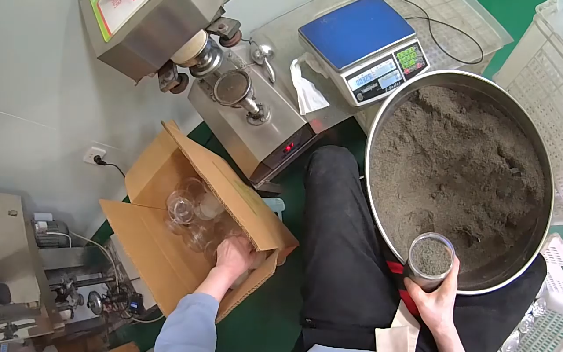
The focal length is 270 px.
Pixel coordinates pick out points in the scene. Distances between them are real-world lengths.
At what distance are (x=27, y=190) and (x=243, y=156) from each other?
107.8 centimetres

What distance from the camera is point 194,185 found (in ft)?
2.852

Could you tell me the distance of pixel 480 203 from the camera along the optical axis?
0.613 m

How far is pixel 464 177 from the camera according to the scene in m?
0.646

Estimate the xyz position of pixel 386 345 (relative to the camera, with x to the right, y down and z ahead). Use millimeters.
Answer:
(171, 264, 348)

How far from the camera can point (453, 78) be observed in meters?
0.593

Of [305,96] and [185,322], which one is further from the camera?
[305,96]

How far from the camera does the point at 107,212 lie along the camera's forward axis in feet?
1.960

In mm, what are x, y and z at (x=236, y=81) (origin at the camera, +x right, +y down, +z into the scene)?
(-105, -227, 619)

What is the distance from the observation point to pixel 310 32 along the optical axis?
0.683 m

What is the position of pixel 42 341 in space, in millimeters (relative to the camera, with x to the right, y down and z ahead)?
(-827, 530, 524)

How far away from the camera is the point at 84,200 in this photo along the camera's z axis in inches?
43.61

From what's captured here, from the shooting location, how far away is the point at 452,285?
37.5 centimetres

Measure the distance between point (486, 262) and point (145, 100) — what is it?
134.4 cm

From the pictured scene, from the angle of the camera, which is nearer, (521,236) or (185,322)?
(185,322)

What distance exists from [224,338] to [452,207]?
1183 mm

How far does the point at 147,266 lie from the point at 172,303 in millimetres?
108

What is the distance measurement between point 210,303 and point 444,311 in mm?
434

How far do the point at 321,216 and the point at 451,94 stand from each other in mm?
513

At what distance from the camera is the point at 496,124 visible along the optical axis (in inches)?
22.01
